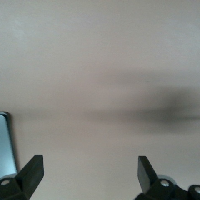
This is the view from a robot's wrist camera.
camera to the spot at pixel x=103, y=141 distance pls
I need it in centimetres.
I'd say 41.7 cm.
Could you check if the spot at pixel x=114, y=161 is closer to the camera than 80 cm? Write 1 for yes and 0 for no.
1
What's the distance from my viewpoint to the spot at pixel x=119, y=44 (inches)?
I'd say 13.8 in.
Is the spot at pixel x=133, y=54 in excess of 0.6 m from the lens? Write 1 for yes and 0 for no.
0
